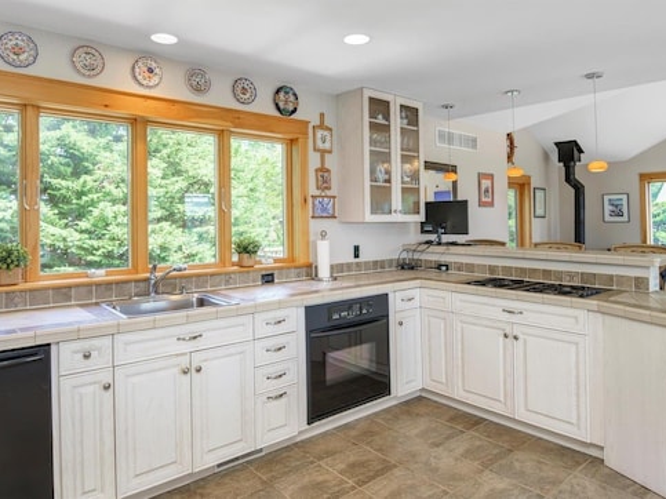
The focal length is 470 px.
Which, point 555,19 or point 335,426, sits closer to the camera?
point 555,19

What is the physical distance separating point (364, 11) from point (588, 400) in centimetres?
241

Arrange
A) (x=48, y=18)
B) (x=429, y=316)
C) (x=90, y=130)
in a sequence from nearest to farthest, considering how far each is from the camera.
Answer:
(x=48, y=18) → (x=90, y=130) → (x=429, y=316)

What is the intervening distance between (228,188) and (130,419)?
1675 mm

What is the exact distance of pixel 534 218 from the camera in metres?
8.87

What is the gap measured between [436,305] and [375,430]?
3.23 ft

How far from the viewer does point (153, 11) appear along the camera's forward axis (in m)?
2.28

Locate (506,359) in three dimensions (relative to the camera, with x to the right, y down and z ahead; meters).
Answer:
(1.10, 0.69, 2.98)

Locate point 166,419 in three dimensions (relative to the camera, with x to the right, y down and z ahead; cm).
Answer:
(-82, 84, 227)

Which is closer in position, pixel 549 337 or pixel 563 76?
pixel 549 337

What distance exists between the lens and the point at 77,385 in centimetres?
202

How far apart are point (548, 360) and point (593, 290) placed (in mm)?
576

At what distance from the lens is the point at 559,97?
4.17m

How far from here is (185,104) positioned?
2.98 m

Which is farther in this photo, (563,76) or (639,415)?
(563,76)

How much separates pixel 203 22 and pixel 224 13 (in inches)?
6.5

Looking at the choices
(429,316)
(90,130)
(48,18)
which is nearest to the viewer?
(48,18)

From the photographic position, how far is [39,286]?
245cm

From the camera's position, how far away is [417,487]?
2372mm

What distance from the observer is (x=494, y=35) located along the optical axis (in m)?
2.70

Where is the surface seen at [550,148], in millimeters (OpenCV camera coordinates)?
(4180, -1946, 9099)

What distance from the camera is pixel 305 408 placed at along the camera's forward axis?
285 centimetres

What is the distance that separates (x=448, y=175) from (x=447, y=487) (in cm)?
348
